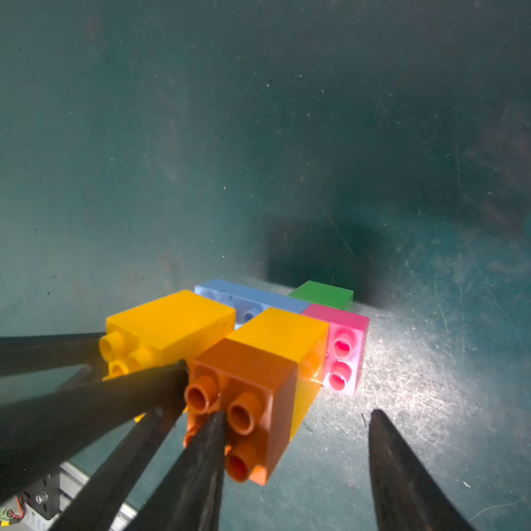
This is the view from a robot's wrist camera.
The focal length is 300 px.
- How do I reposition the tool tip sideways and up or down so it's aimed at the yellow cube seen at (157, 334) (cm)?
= 4.5 to the left and 2.2 up
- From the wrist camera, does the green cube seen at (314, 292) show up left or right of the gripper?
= right
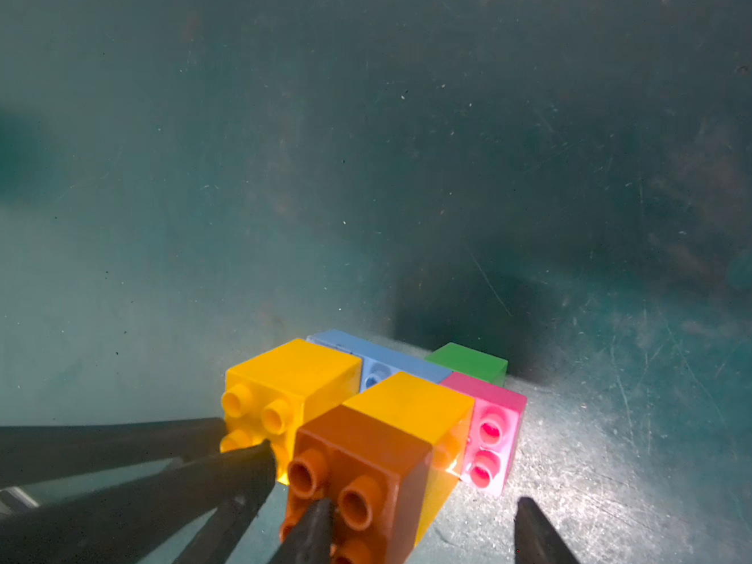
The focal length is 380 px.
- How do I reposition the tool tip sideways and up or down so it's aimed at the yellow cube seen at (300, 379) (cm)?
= 3.5 to the left and 1.6 up
